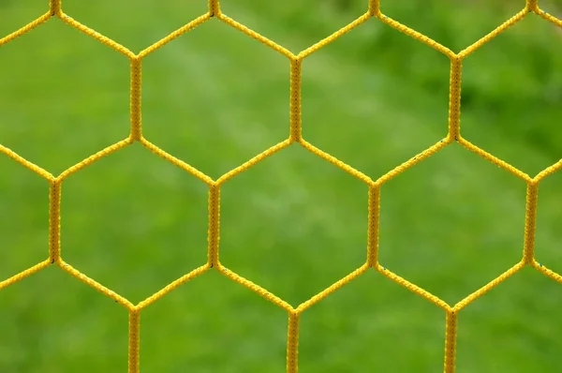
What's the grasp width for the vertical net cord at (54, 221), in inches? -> 0.3 inches
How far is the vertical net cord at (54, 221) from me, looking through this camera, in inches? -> 39.9 inches
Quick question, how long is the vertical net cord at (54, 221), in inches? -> 2.5 inches
